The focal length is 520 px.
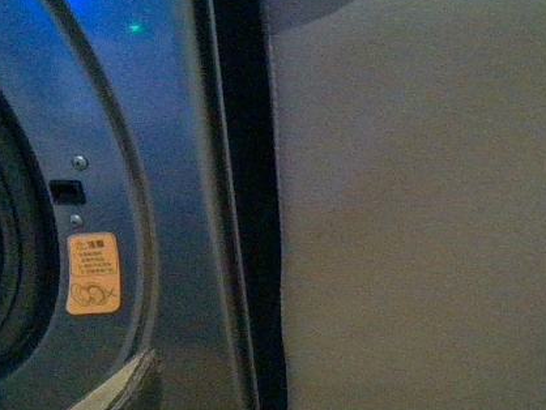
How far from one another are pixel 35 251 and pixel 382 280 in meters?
0.211

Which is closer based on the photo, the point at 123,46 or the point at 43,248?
the point at 123,46

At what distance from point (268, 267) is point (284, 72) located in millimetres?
138

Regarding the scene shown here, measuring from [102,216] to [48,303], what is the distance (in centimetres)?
8.4

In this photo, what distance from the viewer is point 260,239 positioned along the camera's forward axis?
0.340 m

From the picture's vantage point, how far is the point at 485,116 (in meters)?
0.259

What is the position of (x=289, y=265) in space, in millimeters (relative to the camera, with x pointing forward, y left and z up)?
(330, -11, -39)

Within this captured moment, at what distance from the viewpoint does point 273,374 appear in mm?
391

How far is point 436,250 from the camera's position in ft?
0.987

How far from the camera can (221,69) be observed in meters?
0.272

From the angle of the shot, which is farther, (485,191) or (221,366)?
(221,366)

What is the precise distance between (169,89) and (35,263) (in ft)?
0.482

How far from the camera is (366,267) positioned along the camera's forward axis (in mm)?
315

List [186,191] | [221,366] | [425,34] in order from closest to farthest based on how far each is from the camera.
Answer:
[425,34] < [186,191] < [221,366]

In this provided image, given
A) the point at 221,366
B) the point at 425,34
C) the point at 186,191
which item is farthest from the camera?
the point at 221,366

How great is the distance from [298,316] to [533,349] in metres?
0.160

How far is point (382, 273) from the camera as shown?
1.037 feet

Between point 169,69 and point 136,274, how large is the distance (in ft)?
0.426

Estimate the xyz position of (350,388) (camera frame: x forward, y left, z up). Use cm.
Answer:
(37.1, -5.7, -13.5)

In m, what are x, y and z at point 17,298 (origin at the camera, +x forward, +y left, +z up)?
(0.345, 0.163, -0.060)

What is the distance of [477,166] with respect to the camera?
0.894 feet

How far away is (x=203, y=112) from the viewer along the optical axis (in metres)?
0.268
